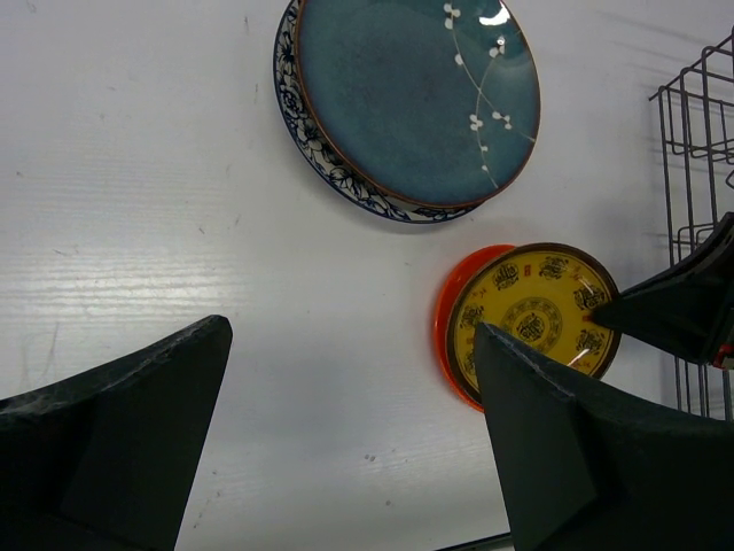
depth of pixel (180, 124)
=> around 32.7 cm
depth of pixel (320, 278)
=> around 35.4 cm
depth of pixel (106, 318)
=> around 30.0 cm
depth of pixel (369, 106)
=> around 34.2 cm
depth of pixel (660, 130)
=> around 50.5 cm
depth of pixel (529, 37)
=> around 45.2 cm
